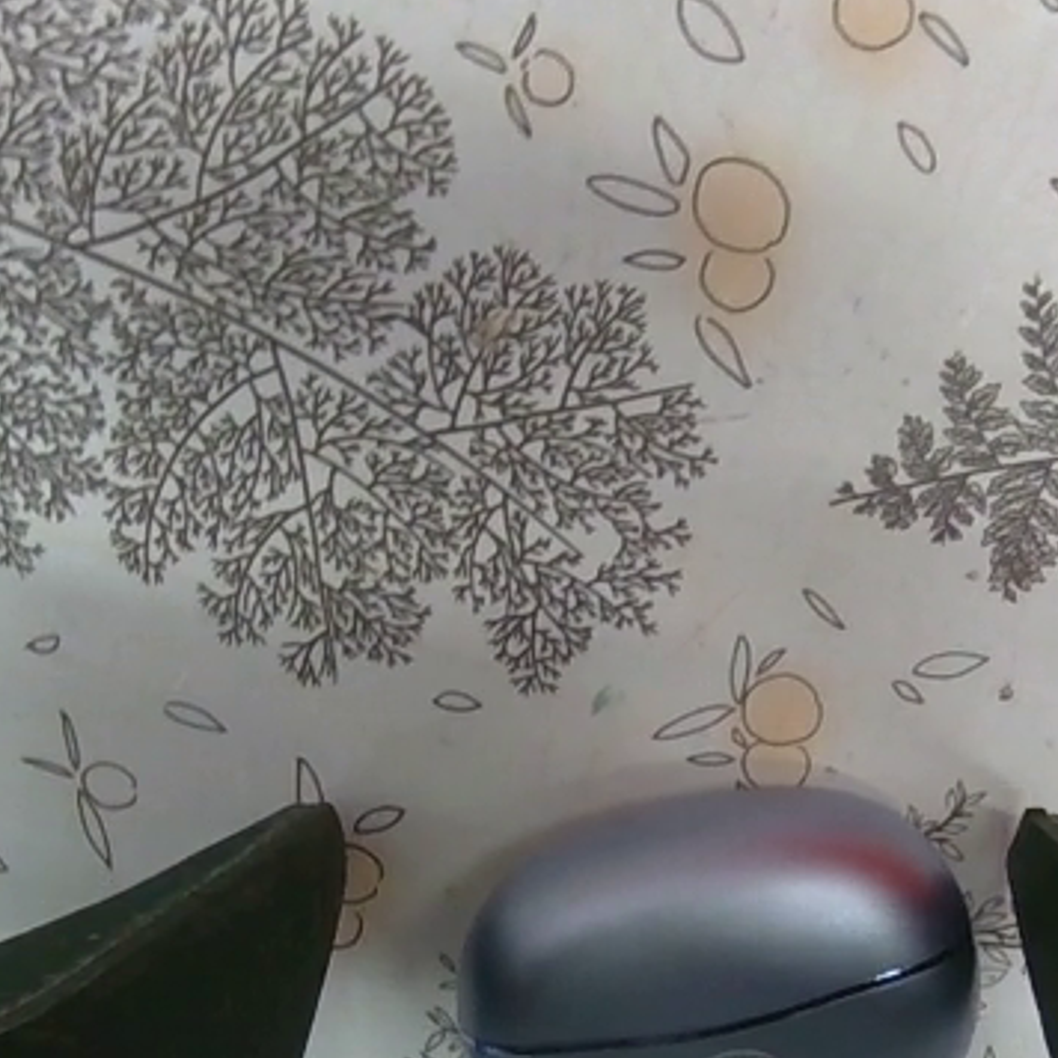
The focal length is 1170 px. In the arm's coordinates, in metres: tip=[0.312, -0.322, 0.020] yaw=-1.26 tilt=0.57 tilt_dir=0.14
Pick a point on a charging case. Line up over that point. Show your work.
Charging case: at (720, 979)
Spot straight below the gripper: (676, 841)
Offset right in the picture ≈ 0.003 m
Offset up in the picture ≈ -0.006 m
Picture right, in the arm's axes = (cos(yaw), sin(yaw)) = (cos(-1.26), sin(-1.26)) = (0.306, -0.952)
Picture up, in the arm's axes = (-sin(yaw), cos(yaw)) = (0.952, 0.306)
Move = offset right * picture right + offset up * picture up = 0.003 * (0.306, -0.952) + (-0.006) * (0.952, 0.306) = (-0.005, -0.005) m
New position = tip + move = (0.312, -0.322) + (-0.005, -0.005) = (0.307, -0.327) m
Length of the move = sqrt((-0.005)^2 + (-0.005)^2) = 0.007 m
Lined up to begin with (within 0.02 m)? 0.007 < 0.02, so yes
